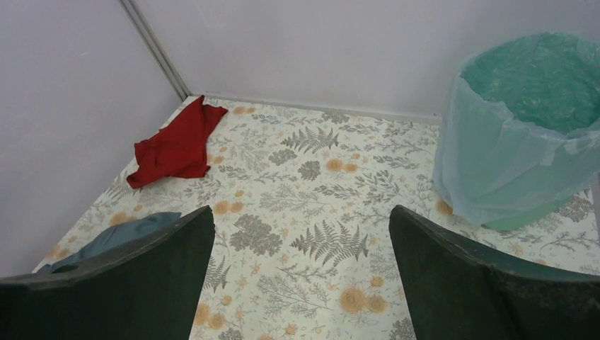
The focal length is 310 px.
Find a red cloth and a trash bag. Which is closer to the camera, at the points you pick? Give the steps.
Red cloth: pixel (169, 154), depth ≈ 82.4 cm
Trash bag: pixel (517, 155), depth ≈ 39.6 cm
Comparison: 39.6 < 82.4
Answer: trash bag
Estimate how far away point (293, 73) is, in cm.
83.0
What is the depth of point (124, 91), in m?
0.891
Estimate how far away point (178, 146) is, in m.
0.842
